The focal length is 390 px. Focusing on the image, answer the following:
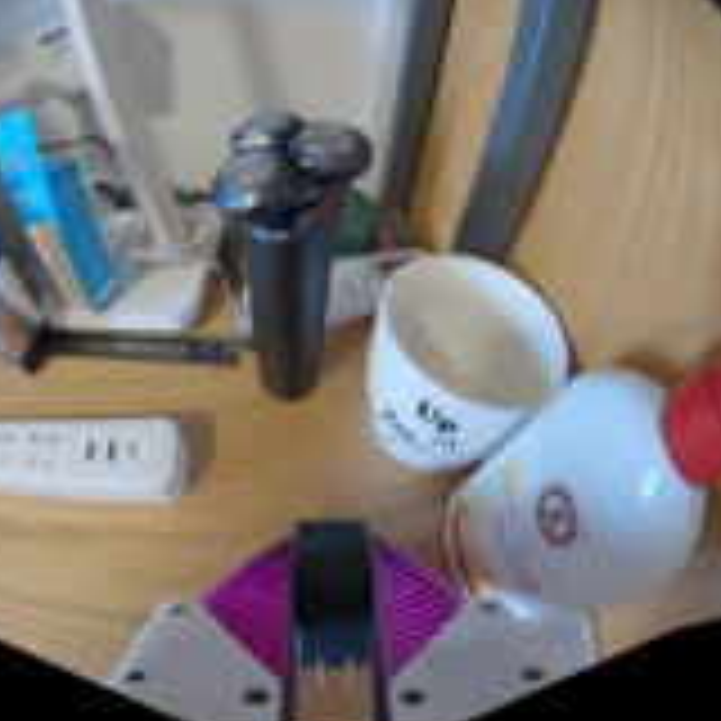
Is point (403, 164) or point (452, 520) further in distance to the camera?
point (403, 164)

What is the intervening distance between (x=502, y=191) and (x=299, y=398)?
170 millimetres

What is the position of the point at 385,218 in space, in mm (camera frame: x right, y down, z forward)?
(27, -145, 385)

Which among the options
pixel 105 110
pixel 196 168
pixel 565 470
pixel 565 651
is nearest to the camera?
pixel 565 470

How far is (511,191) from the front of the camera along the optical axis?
0.610ft

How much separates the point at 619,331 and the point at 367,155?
12.9 cm

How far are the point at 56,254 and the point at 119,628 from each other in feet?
0.75

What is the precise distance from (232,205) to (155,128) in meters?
0.29

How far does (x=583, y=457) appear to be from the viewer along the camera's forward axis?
0.10 meters

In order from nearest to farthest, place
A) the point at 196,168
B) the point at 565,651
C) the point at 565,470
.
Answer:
the point at 565,470 → the point at 565,651 → the point at 196,168

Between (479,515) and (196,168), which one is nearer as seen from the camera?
(479,515)

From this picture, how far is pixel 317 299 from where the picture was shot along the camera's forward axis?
182mm

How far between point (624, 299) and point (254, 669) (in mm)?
188

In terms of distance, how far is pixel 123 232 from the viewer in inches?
11.19

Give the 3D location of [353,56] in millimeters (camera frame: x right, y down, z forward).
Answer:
(2, -285, 284)

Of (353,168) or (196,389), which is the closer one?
(353,168)

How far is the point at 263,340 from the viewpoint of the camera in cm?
19.9

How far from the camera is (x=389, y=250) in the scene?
35.1cm

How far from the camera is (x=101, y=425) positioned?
0.18 metres

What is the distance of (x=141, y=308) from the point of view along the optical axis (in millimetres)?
240

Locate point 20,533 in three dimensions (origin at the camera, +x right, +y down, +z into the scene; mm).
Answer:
(-211, 106, 156)

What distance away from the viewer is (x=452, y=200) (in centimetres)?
30.0

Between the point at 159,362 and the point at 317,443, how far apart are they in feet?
0.40
